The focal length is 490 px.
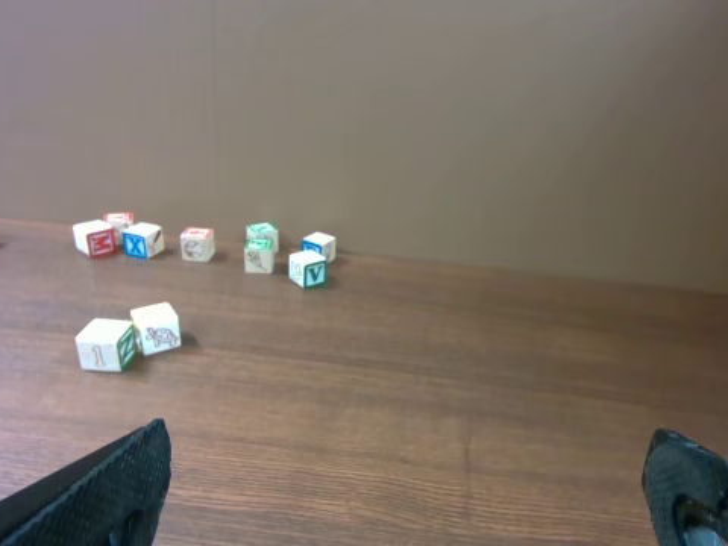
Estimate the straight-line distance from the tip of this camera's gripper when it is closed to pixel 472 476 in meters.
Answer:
0.261

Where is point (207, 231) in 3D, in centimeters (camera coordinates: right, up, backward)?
(-18.2, 4.9, -59.3)

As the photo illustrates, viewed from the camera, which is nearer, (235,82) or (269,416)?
(269,416)

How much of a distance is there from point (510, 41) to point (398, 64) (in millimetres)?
123

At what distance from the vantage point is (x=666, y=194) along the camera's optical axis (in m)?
0.566

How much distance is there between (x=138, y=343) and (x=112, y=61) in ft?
1.115

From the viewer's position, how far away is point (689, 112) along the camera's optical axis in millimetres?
522

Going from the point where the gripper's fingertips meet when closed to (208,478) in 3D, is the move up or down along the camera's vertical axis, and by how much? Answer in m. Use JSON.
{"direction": "down", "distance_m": 0.094}

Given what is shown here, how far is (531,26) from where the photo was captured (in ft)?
1.649

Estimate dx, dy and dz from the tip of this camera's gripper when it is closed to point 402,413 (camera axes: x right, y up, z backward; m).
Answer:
(0.022, -0.073, -0.283)

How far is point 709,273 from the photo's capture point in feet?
1.984

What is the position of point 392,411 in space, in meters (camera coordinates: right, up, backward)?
(0.022, -0.107, -0.379)

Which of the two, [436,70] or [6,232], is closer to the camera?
[436,70]

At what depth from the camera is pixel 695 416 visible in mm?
391

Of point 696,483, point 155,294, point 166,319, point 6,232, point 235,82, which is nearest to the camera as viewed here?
point 696,483

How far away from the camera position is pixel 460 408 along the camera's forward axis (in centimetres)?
38.6

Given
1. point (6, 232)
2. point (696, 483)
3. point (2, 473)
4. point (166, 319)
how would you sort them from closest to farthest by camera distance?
point (696, 483) → point (2, 473) → point (166, 319) → point (6, 232)

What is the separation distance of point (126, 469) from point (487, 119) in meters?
0.542

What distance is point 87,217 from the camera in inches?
25.84

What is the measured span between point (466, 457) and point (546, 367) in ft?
0.479

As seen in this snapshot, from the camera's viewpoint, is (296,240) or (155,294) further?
(296,240)

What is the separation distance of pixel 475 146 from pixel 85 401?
45.2 cm

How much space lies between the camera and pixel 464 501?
30.8 centimetres

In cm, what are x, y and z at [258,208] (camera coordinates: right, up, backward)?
(-13.0, 8.0, -62.9)

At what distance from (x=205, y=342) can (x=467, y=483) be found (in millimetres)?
254

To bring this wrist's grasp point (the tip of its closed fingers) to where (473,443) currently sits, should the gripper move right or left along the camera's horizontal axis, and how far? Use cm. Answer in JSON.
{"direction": "right", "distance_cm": 7.2}

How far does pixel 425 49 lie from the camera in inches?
20.69
